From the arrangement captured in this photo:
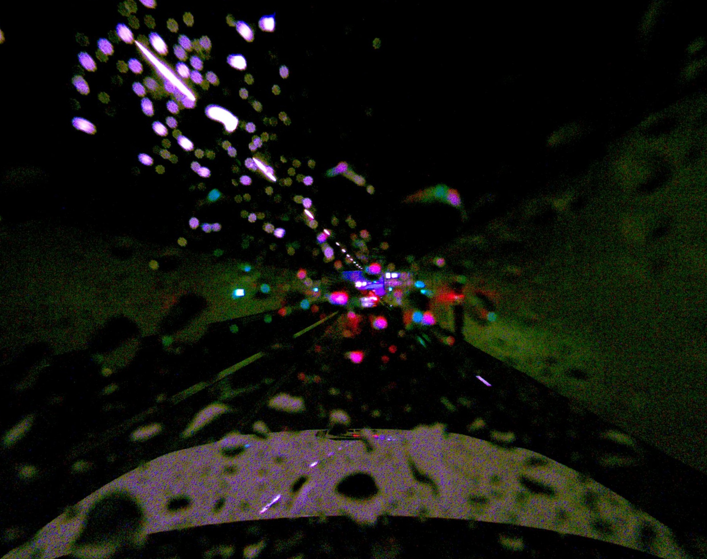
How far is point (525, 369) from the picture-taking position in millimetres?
6532

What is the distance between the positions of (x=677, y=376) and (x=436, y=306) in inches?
471

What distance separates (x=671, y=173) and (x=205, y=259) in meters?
15.6

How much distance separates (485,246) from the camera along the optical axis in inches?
337

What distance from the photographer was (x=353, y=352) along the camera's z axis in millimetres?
8944

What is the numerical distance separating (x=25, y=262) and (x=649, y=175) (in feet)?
34.7

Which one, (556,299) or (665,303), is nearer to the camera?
(665,303)

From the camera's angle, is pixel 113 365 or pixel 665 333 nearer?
pixel 665 333

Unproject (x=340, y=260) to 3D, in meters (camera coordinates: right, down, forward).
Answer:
(-1.75, -2.29, 48.50)

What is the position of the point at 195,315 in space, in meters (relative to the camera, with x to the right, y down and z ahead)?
(-6.35, 1.45, 14.92)

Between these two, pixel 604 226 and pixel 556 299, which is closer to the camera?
pixel 604 226

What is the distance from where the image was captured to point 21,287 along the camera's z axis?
7.69 m

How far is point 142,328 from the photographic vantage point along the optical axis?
1162 centimetres

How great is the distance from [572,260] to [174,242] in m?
12.8

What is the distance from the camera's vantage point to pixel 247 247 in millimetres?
21211

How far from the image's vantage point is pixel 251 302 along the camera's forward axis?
21.6 metres

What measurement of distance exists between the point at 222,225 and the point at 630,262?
16.8 meters

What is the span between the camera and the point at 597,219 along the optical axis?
4.33 metres

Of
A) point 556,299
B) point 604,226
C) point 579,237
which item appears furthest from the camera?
point 556,299

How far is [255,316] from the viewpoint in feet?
65.6

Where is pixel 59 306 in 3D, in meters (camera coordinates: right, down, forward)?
(-6.87, 0.63, 8.60)

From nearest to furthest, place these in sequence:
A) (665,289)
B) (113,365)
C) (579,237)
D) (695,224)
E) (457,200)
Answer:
(695,224), (665,289), (579,237), (113,365), (457,200)

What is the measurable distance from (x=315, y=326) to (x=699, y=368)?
12.9 metres
